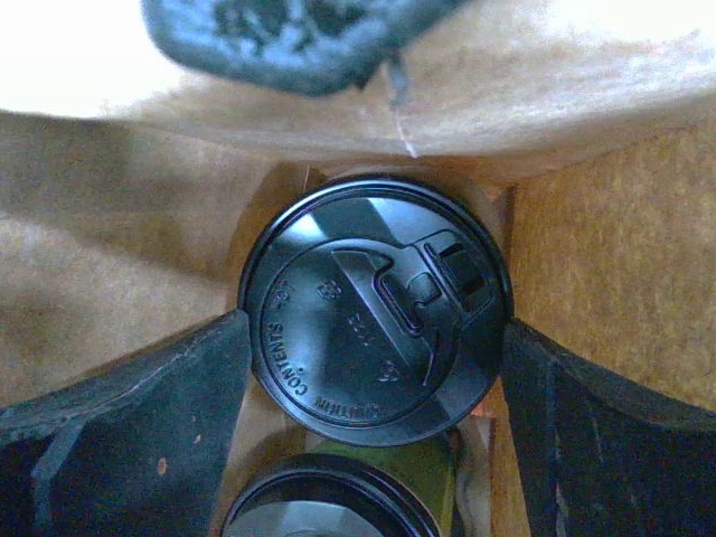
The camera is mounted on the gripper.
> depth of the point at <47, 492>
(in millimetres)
around 66mm
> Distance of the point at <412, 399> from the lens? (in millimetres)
around 139mm
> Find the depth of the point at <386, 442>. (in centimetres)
around 14.2cm
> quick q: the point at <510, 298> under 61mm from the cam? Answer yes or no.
no
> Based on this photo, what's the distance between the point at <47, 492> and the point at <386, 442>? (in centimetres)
around 9.3cm
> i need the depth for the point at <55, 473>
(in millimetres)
around 67mm
